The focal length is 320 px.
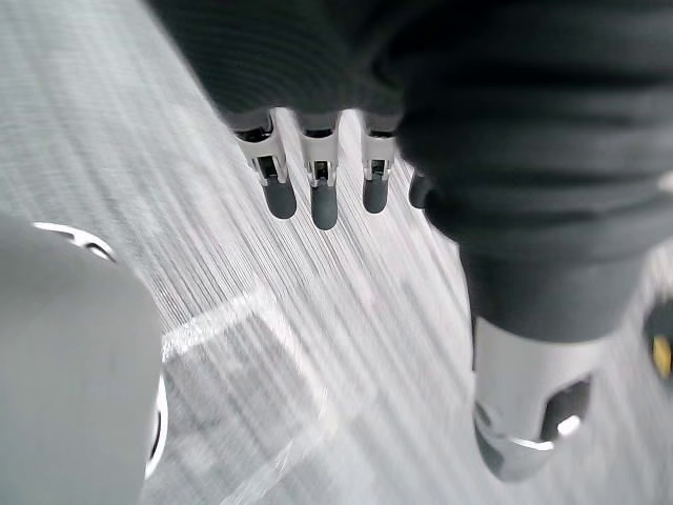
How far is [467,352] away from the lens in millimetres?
727

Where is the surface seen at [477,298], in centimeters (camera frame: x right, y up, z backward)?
(2.9, -0.8, -7.1)

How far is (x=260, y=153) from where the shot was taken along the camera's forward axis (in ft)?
0.448

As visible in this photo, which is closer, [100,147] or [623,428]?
[100,147]

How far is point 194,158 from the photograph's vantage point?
49.6 centimetres

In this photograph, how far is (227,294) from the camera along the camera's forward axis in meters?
0.502

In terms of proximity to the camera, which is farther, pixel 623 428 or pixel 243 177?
pixel 623 428

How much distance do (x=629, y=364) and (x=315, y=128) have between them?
1.400 metres

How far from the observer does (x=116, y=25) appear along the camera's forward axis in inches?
18.35

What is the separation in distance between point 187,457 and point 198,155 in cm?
44.9

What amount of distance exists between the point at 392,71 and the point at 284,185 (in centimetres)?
10.5

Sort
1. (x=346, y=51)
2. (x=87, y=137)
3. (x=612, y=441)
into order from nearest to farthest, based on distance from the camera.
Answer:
(x=346, y=51)
(x=87, y=137)
(x=612, y=441)

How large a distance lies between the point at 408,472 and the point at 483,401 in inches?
26.38

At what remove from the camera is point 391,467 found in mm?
610

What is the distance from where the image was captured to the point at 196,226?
1.604 feet

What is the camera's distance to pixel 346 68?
6.7 cm

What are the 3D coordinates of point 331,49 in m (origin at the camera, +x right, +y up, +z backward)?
(-0.003, 0.042, -0.063)

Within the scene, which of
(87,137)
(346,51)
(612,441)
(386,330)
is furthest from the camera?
(612,441)

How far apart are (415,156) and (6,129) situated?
0.576 metres

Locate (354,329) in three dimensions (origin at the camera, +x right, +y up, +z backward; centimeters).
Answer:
(1.7, -13.0, -60.2)

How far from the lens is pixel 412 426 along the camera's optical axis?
2.102 ft

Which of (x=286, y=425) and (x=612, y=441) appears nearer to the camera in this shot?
(x=286, y=425)

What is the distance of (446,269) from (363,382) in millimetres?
312
